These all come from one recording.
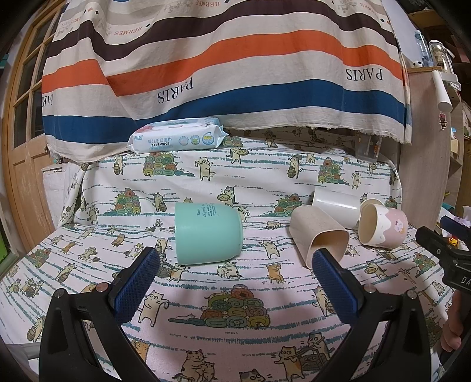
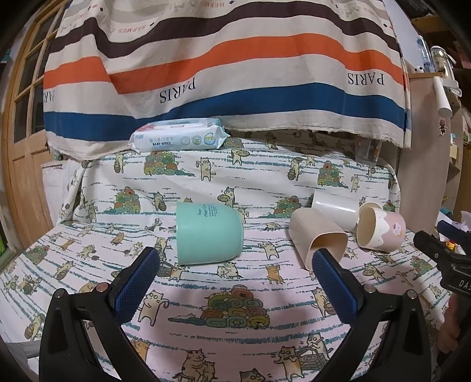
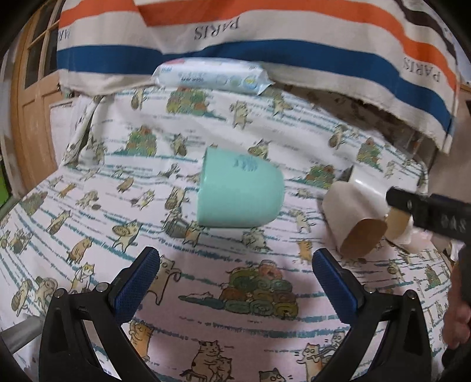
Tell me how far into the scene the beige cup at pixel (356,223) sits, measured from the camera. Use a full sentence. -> Relative to the camera, the beige cup at pixel (356,223) sits at a depth of 17.9 centimeters.
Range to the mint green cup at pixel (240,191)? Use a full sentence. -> Looking through the camera, the mint green cup at pixel (240,191) is about 17.5 centimeters away.
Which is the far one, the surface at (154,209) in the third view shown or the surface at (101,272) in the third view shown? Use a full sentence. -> Depth comparison of the surface at (154,209) in the third view shown and the surface at (101,272) in the third view shown: the farther is the surface at (154,209) in the third view shown.
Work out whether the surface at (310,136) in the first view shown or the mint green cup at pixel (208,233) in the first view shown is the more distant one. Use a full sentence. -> In terms of distance to the camera, between the surface at (310,136) in the first view shown and the mint green cup at pixel (208,233) in the first view shown the larger belongs to the surface at (310,136) in the first view shown.
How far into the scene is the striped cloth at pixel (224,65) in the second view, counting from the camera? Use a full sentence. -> The camera sees the striped cloth at pixel (224,65) in the second view at a depth of 34.7 centimeters.
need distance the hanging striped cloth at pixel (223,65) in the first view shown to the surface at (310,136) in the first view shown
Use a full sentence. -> The distance separating the hanging striped cloth at pixel (223,65) in the first view shown and the surface at (310,136) in the first view shown is roughly 34.7 centimeters.
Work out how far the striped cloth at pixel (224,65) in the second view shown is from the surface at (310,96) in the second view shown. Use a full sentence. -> Measured in 3D, the distance from the striped cloth at pixel (224,65) in the second view shown to the surface at (310,96) in the second view shown is 21.4 centimeters.
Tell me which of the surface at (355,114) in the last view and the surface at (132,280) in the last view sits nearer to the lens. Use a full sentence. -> Comparing how far the surface at (355,114) in the last view and the surface at (132,280) in the last view are from the camera, the nearer is the surface at (132,280) in the last view.
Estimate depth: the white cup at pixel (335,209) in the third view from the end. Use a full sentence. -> Looking through the camera, the white cup at pixel (335,209) in the third view from the end is about 34.0 centimeters away.
